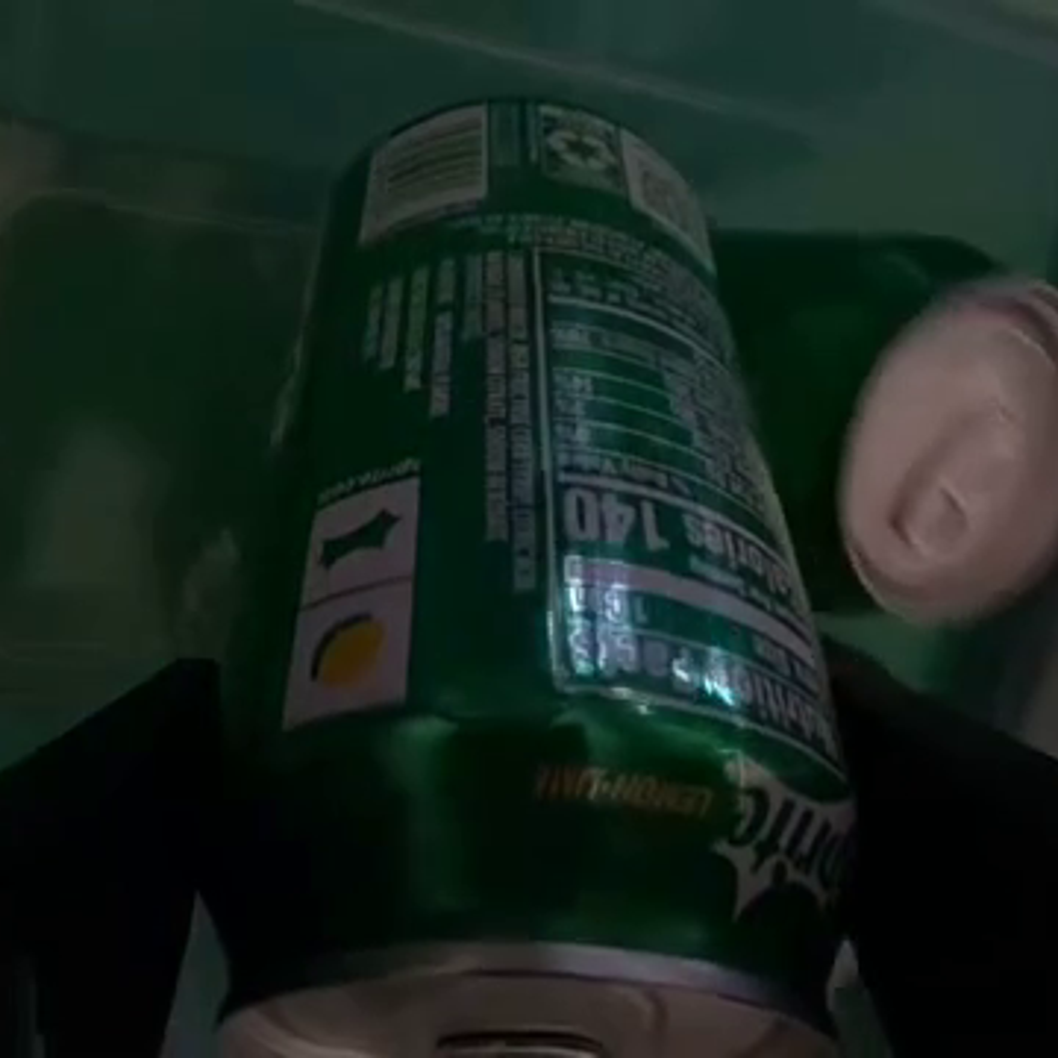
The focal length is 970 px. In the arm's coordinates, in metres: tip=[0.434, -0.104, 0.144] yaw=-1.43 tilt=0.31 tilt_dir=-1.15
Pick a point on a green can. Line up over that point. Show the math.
Green can: at (551, 589)
Spot straight below the gripper: (485, 696)
Error right in the picture ≈ -0.004 m
Error up in the picture ≈ 0.021 m
Picture right, in the arm's axes = (cos(yaw), sin(yaw)) = (cos(-1.43), sin(-1.43)) = (0.140, -0.990)
Picture up, in the arm's axes = (-sin(yaw), cos(yaw)) = (0.990, 0.140)
Move = error right × picture right + error up × picture up = -0.004 × (0.140, -0.990) + 0.021 × (0.990, 0.140) = (0.020, 0.007) m
Goal = tip + move = (0.434, -0.104) + (0.020, 0.007) = (0.454, -0.097) m
Length of the move = √(0.020² + 0.007²) = 0.021 m
Lined up to begin with (within 0.02 m)? 0.021 ≥ 0.02, so no
